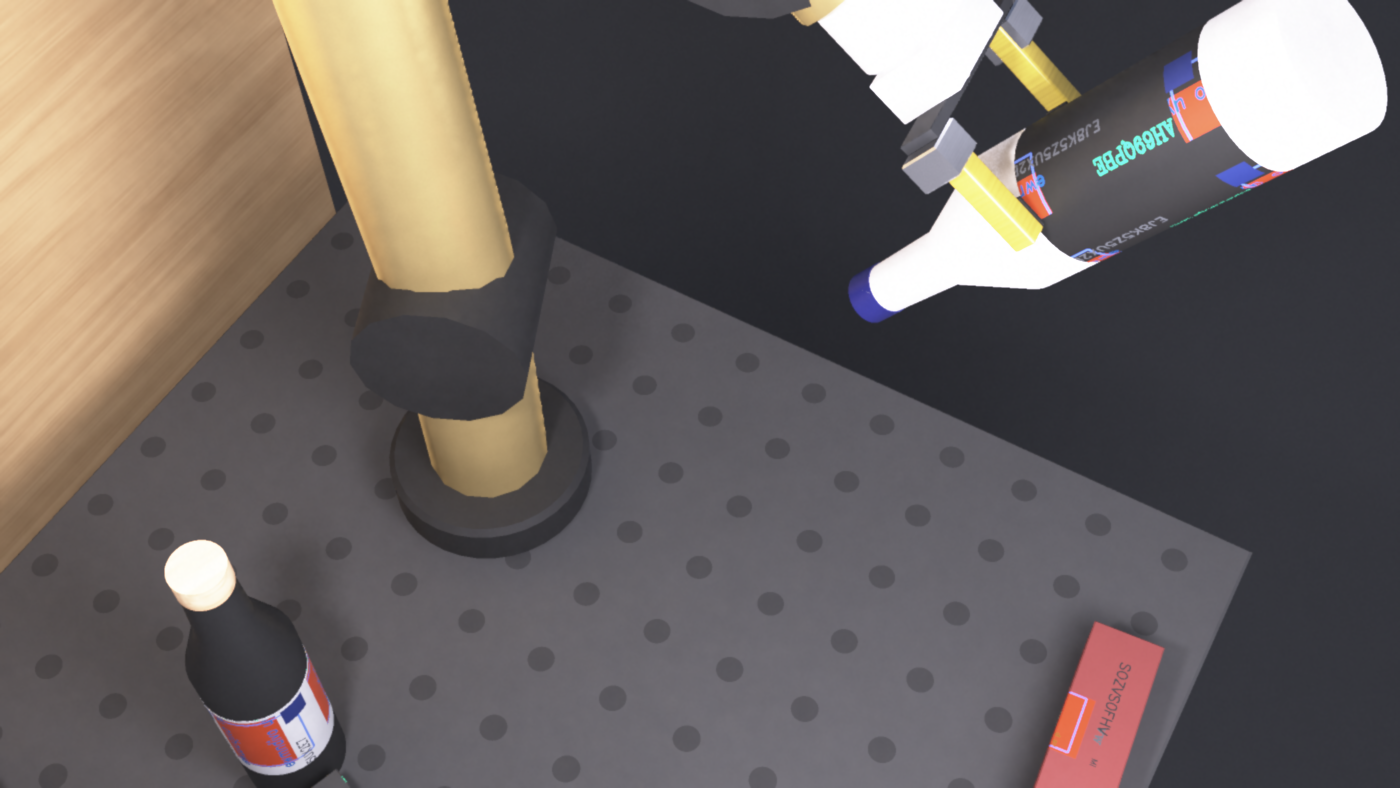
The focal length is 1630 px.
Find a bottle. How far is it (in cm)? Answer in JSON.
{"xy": [1154, 149], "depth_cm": 72.8}
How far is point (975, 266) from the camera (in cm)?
82.8
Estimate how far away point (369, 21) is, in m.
0.721
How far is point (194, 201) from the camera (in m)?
1.217
